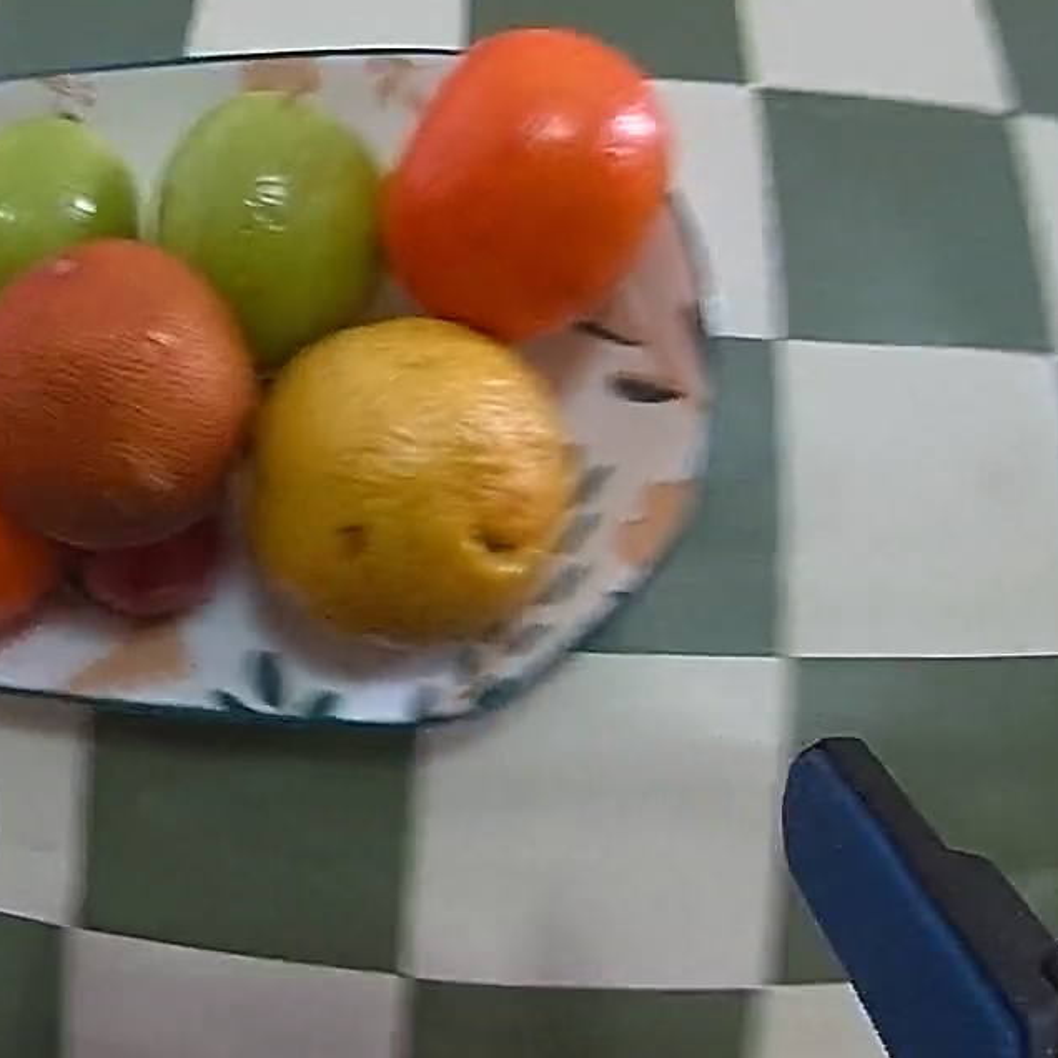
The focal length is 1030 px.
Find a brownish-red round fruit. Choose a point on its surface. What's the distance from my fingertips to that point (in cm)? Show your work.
Where the fingertips would meet: at (390, 739), depth ≈ 12.9 cm
Brownish-red round fruit: at (108, 395), depth ≈ 16.2 cm
Ahead = object depth - fingertip depth = 16.2 - 12.9 = 3.3 cm
Right of the fingertips ≈ -4.5 cm
Down from the fingertips ≈ -4.6 cm
Straight-line distance = √(ahead² + right² + down²) = √(3.3² + (-4.5)² + (-4.6)²) = 7.2 cm
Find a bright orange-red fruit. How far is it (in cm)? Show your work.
Position in the image: (533, 178)
Opposite edges: (412, 127), (643, 242)
Size in pixels = √((643 - 412)² + (242 - 127)²) = 258 px
Actual size ≈ 4.8 cm
Distance from the camera = focal length · actual size / size in pixels = 1030 · 4.8 / 258 = 19.2 cm
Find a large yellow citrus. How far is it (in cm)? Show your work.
Position in the image: (408, 478)
Opposite edges: (251, 452), (575, 513)
Size in pixels = √((575 - 251)² + (513 - 452)²) = 330 px
Actual size ≈ 5.8 cm
Distance from the camera = focal length · actual size / size in pixels = 1030 · 5.8 / 330 = 18.1 cm
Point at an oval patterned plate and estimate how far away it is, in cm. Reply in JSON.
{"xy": [358, 686], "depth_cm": 19.9}
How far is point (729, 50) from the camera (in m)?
0.254
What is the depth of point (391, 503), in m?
0.167
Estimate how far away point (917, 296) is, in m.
0.229
